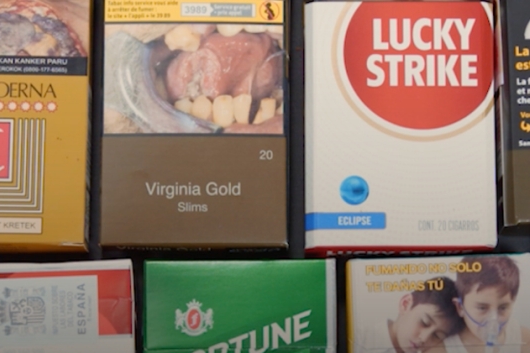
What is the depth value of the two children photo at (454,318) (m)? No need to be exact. Approx. 0.34 m.
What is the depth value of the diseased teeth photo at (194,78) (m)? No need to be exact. Approx. 0.34 m.
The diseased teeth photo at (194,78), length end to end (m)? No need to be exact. Approx. 0.05 m.
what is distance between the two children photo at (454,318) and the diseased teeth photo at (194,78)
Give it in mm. Approx. 101 mm.
